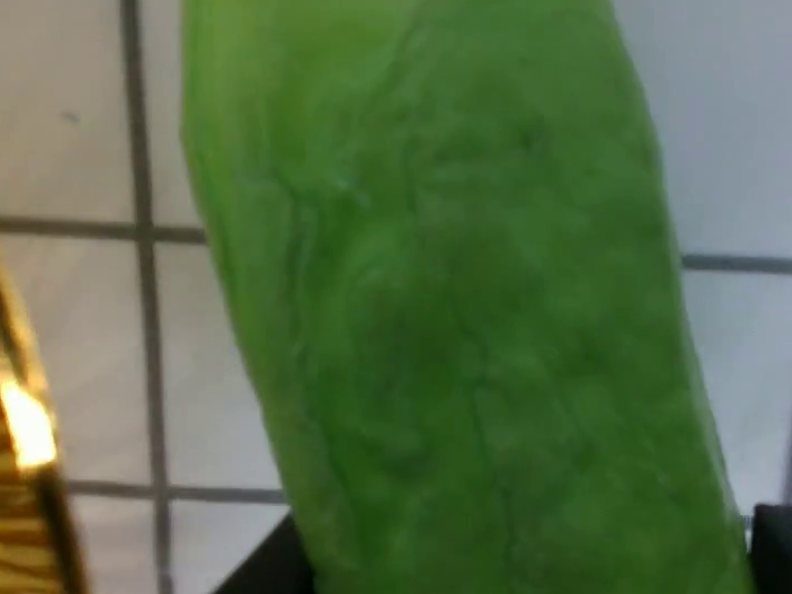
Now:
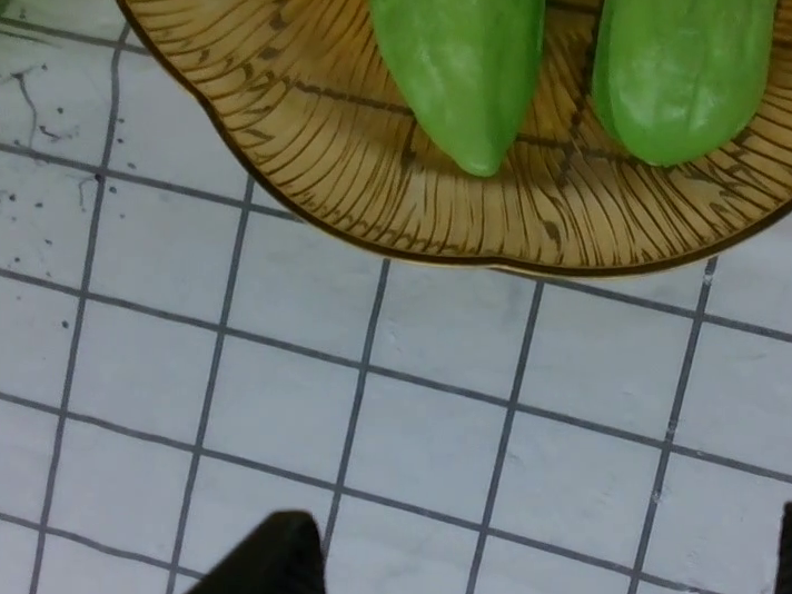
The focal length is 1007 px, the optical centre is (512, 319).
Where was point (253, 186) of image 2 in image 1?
out of view
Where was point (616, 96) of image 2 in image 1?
out of view
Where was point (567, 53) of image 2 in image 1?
out of view
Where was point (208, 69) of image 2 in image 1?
out of view
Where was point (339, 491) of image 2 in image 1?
out of view
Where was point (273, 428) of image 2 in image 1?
out of view
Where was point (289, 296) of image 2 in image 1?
out of view
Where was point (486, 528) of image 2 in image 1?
out of view
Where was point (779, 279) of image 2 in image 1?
out of view
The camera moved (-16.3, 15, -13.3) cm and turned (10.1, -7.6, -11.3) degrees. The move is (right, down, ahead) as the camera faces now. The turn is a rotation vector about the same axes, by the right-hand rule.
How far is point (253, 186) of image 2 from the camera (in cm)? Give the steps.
Same point in image 1: out of view, so can't triangulate
Depth by eye ≈ 31.7 cm
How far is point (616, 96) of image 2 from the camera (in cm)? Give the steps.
Same point in image 1: out of view, so can't triangulate
Depth by eye ≈ 25.6 cm
